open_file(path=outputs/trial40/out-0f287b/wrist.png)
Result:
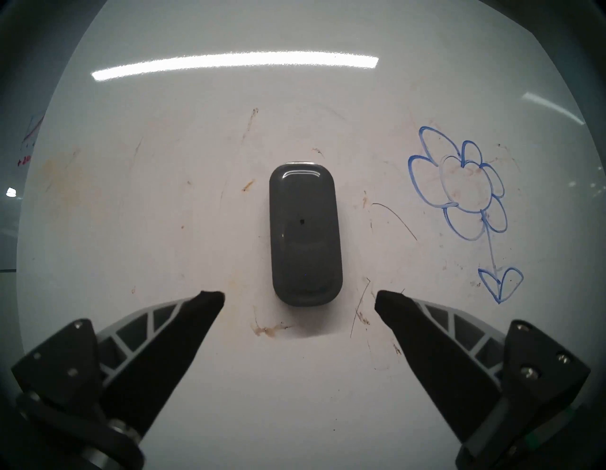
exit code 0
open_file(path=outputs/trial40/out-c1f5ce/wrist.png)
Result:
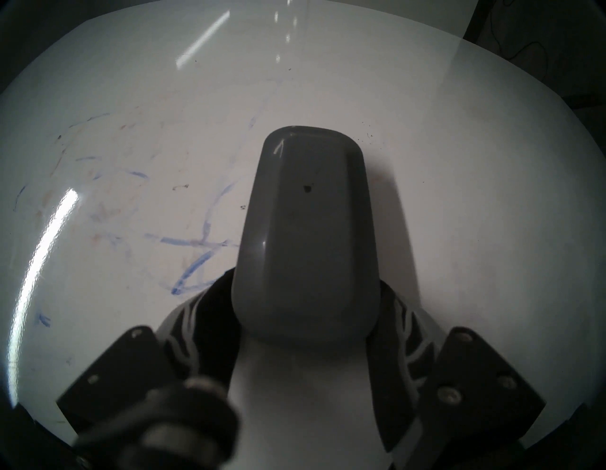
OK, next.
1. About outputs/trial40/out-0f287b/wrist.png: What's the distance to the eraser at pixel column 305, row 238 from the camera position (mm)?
195 mm
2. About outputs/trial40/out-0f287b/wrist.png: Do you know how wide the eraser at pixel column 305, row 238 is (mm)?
61 mm
